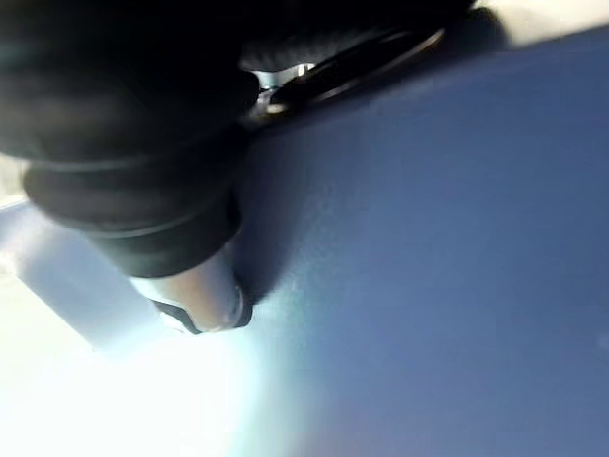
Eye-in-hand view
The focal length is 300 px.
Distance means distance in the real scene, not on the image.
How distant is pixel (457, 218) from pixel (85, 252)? 13.0 centimeters
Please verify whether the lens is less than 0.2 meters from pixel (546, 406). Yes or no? yes
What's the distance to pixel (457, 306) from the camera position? 7.3 centimeters
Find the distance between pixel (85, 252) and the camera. 11.6 centimeters
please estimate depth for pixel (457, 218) 6.3 centimeters
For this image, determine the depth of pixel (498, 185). 5.8 centimeters
